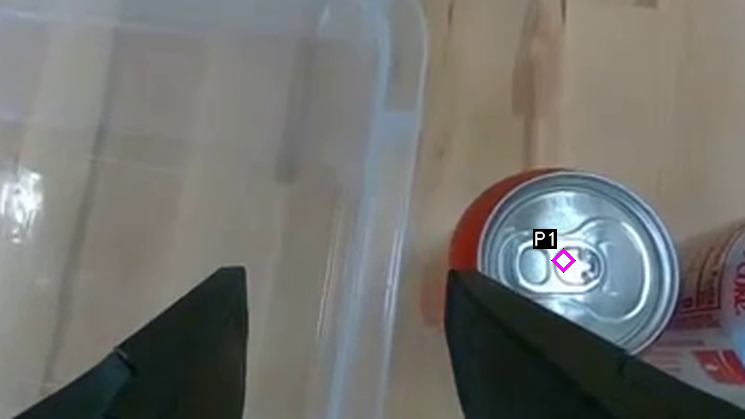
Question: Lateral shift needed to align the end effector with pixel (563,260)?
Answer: 0.066 m to the right

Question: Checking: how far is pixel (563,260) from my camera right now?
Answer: 0.186 m

